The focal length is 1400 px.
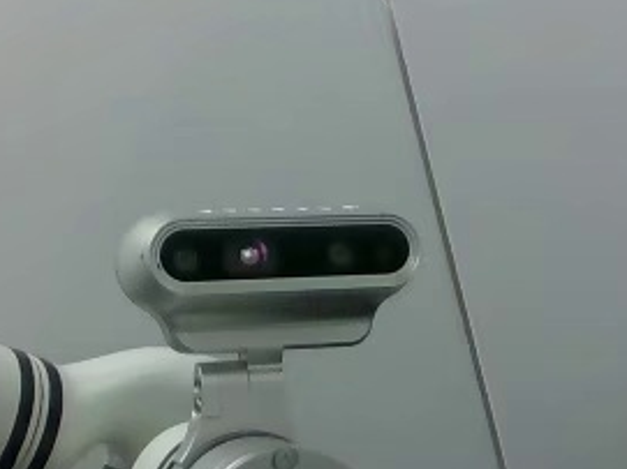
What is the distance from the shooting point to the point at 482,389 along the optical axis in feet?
2.324

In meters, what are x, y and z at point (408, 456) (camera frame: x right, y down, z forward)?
(0.048, 0.113, 0.704)

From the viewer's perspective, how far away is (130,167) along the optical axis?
70.1 cm

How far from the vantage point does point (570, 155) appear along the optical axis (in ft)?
2.355

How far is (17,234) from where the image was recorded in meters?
0.695

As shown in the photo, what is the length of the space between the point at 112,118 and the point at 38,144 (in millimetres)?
38

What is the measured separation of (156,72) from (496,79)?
6.72 inches

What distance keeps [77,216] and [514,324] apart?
226mm

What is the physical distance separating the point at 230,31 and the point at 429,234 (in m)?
0.142

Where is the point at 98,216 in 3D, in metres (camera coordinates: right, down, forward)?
(-0.106, -0.009, 0.699)

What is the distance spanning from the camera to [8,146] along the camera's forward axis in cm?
69.7

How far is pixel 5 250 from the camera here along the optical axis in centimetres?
69.5

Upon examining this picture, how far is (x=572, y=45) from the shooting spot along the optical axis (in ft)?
2.364

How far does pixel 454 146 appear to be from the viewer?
0.714 meters

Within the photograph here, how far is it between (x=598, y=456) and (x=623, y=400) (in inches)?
1.24

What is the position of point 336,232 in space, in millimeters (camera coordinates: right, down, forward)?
(7, -1, 394)

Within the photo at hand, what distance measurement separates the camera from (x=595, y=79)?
72.1cm
